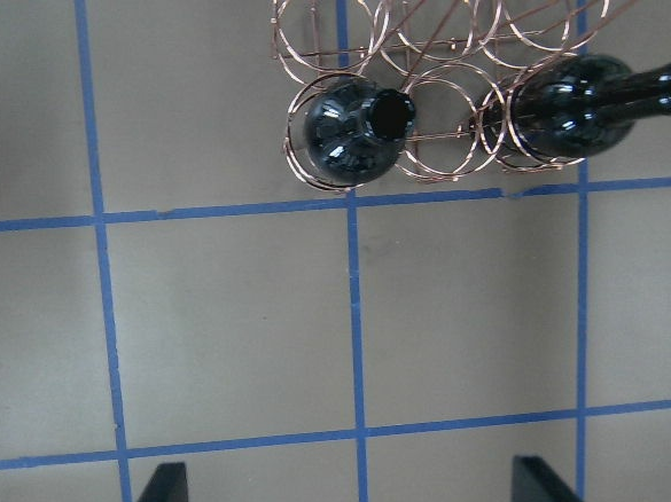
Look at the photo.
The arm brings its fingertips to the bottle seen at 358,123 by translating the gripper 0.016 m to the right, 0.129 m up and 0.141 m forward.
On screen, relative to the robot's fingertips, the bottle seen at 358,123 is higher.
